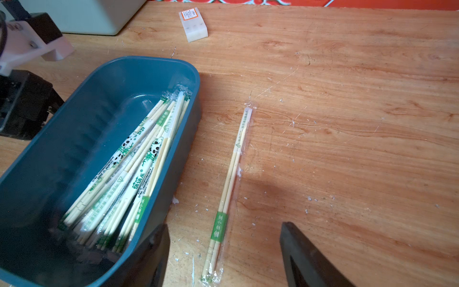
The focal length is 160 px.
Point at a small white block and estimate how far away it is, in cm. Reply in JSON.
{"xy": [192, 20], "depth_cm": 36.9}
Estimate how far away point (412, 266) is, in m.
0.155
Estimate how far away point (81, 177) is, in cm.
22.0
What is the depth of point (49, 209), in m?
0.193
